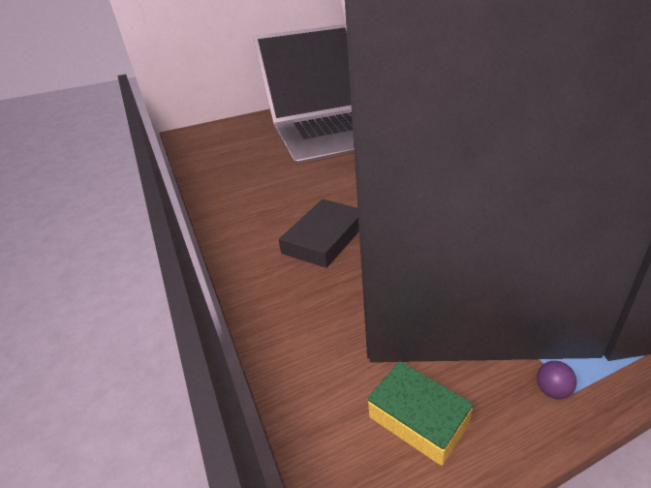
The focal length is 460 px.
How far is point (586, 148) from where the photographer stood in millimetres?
386

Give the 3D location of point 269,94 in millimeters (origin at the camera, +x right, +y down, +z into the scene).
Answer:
(-143, -388, 1207)

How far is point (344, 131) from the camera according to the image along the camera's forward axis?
1.135 metres

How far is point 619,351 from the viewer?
1.743ft

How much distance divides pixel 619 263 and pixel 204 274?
1302 mm

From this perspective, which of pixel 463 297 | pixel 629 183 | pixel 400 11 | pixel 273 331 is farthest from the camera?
pixel 273 331

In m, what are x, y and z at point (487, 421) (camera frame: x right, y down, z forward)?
(0.181, 0.199, 0.501)

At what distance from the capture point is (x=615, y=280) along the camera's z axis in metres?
0.472

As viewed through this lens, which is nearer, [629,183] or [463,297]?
[629,183]

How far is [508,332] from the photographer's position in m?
0.533

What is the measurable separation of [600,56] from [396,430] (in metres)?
0.403

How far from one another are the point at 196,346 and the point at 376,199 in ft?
0.708

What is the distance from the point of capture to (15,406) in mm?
1570

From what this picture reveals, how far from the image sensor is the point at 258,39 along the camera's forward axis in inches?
46.77

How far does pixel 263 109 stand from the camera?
4.356ft

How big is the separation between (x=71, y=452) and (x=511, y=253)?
4.798 feet

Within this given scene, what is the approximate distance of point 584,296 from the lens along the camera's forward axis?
1.606ft

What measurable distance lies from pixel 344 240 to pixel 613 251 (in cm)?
41.5

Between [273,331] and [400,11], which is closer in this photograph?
[400,11]

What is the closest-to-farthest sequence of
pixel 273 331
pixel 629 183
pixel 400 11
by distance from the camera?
pixel 400 11, pixel 629 183, pixel 273 331

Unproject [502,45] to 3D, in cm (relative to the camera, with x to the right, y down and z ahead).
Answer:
(13.6, -15.2, 34.3)

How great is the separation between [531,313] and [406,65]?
319 millimetres
